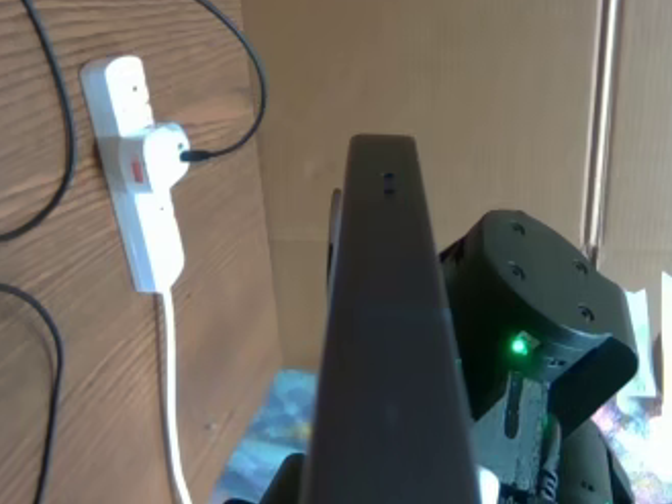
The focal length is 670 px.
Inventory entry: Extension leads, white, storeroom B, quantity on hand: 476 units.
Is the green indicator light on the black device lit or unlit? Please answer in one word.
Lit
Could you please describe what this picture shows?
A dark robotic gripper extends into view beside a wood-grain surface bearing a white power strip and several cables, with brown cardboard in the background.
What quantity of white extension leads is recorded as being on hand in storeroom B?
The recorded quantity on hand is 476 units.
the depth at the point at (193, 154) (cm)?
56.4
The point at (193, 154) to the spot at pixel (305, 360), how far (cm)?
53.3
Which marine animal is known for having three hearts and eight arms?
The octopus
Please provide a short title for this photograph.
Robot Gripper Beside a Power Strip
